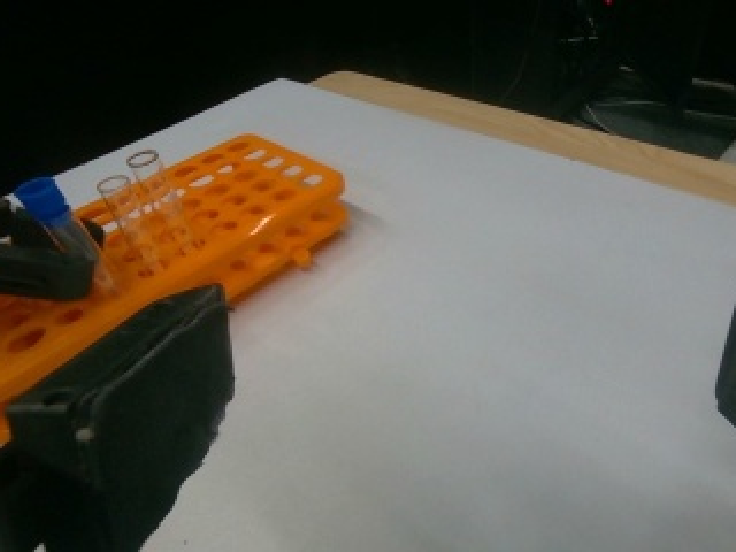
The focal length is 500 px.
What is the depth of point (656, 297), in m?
0.296
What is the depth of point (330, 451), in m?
0.239
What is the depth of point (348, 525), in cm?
21.3
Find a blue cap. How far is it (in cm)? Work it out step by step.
Location: (37, 194)
Edges: (29, 179), (55, 220)
Apparent span = √((55 − 29)² + (220 − 179)²) = 49 px
Actual span ≈ 2.1 cm
Distance from the camera = focal length × actual span / apparent span = 500 × 2.1 / 49 = 21.4 cm
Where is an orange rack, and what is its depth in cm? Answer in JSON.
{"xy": [263, 205], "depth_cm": 32.0}
